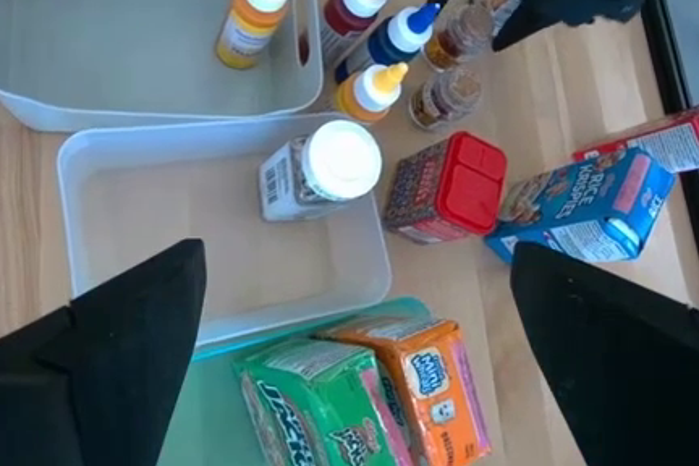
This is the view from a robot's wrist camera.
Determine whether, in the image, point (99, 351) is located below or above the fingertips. below
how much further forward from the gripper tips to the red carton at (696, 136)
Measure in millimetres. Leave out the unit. 293
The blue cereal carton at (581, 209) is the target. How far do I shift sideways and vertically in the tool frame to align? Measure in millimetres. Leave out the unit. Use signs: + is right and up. +176, -96
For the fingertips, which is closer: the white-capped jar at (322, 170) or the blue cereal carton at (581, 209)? white-capped jar
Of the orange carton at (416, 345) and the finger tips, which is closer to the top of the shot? the finger tips
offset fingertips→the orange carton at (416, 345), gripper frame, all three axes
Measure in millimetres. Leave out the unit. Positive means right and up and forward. +38, -112, +114
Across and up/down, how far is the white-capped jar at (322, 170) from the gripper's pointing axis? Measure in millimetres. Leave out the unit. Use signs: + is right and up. -7, -44
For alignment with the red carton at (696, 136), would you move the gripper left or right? right
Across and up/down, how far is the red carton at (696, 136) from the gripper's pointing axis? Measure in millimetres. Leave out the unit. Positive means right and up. +284, -59
